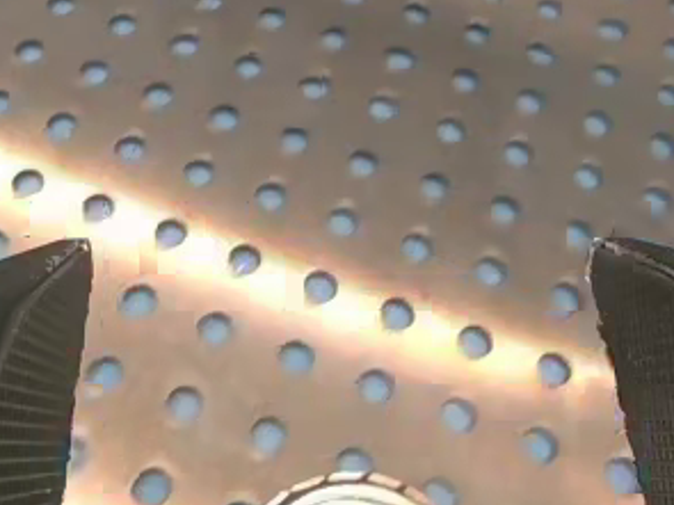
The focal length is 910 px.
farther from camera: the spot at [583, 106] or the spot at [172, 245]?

the spot at [583, 106]

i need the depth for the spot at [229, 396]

18.2 cm

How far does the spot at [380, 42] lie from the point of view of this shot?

23.2 cm

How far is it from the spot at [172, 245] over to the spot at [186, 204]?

1.1 cm

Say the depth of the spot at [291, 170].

20.9 cm

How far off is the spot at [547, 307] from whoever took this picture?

20.5 cm

